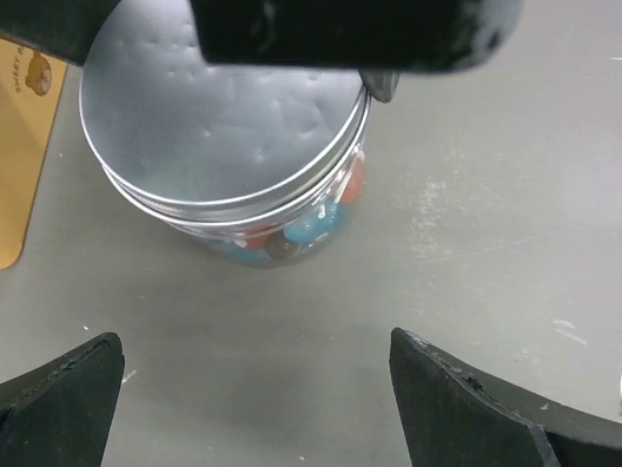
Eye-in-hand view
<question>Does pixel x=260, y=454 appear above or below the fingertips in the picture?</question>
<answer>below</answer>
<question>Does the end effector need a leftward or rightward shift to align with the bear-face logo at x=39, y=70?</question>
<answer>left</answer>
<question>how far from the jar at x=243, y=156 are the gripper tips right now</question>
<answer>roughly 6.1 centimetres</answer>
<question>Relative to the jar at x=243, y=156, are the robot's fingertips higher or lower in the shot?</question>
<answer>lower</answer>
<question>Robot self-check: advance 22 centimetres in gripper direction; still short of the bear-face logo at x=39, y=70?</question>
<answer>no</answer>
